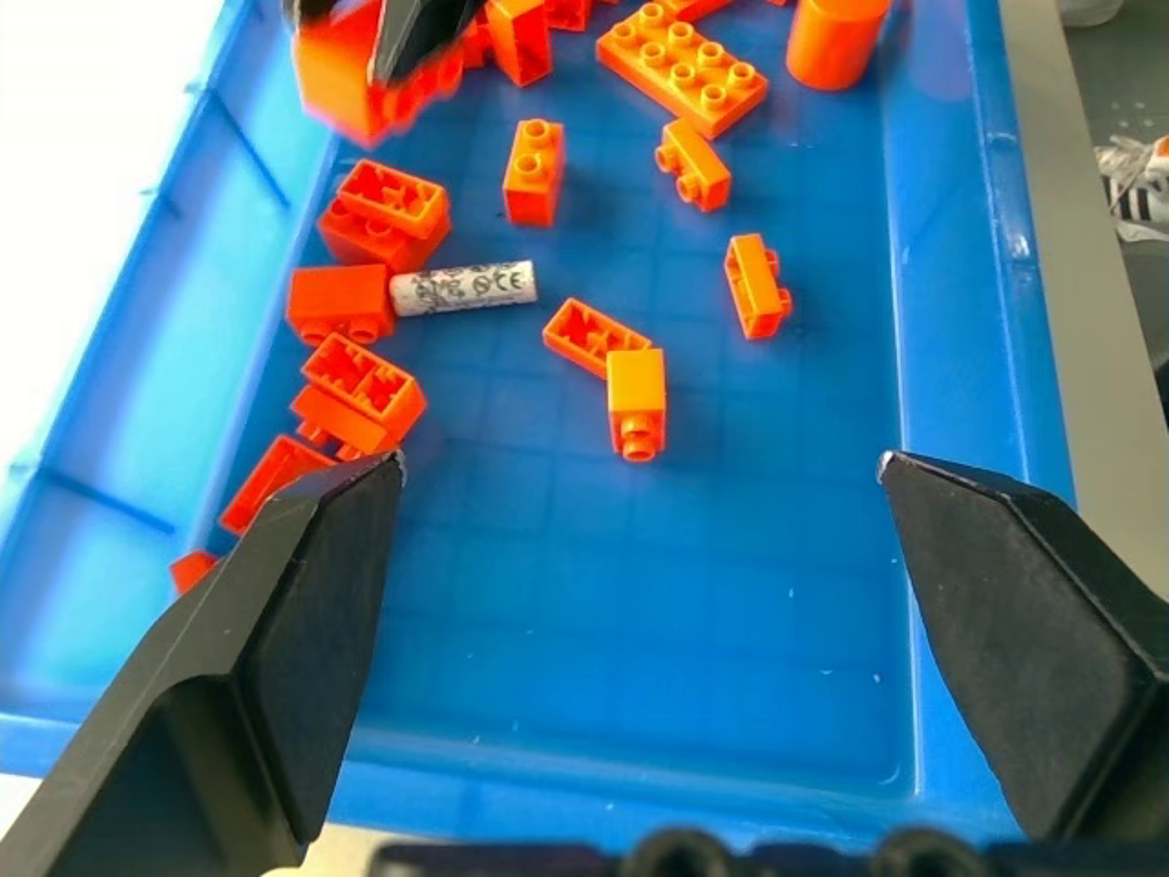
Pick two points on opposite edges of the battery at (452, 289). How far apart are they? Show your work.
True span ≈ 4.4 cm
Edges: (392, 297), (533, 280)
Span in the image = √((533 - 392)² + (297 - 280)²) = 142 px
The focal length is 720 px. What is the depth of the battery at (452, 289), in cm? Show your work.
Distance from the camera = focal length × true span / span in the image = 720 × 4.4 / 142 = 22.3 cm
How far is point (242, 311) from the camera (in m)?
0.21
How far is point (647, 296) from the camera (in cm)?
23.1
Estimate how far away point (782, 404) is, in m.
0.22
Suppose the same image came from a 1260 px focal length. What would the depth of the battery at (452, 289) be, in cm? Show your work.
Distance from the camera = focal length × true span / span in the image = 1260 × 4.4 / 142 = 39.0 cm
